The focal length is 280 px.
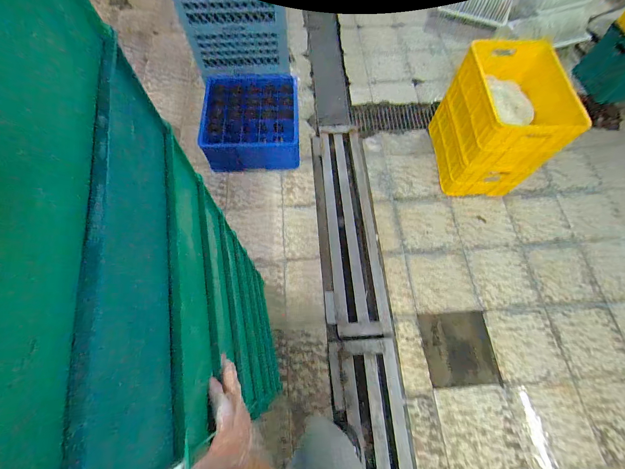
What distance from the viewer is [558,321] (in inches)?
52.79

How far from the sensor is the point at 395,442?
110.5 centimetres

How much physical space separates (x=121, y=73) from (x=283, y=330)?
1103 mm

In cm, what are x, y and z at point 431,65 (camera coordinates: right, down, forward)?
(83.9, -119.1, 194.2)

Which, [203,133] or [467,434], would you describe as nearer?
[467,434]

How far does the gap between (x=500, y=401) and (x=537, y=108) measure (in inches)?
50.32

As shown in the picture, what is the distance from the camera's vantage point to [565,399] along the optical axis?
1231mm

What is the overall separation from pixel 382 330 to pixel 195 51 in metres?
1.70

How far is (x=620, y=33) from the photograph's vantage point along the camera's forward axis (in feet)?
5.20

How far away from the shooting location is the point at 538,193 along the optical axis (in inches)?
58.81

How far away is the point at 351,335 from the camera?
122.4 cm

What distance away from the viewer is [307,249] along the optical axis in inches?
54.17

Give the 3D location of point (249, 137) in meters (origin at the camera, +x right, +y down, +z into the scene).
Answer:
(-0.346, -0.531, 1.514)

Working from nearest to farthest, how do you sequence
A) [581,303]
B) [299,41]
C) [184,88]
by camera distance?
[581,303]
[184,88]
[299,41]

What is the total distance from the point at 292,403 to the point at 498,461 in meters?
0.86

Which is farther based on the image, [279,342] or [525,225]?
[525,225]

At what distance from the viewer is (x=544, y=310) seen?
52.67 inches

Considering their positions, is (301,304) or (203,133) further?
(203,133)

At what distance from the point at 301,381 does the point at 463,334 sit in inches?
30.03

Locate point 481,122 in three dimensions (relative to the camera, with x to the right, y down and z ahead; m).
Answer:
(0.714, -0.475, 1.164)

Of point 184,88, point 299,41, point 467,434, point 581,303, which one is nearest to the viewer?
point 467,434

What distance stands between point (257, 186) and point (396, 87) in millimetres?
1180

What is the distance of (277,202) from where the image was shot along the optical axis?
1.48 meters
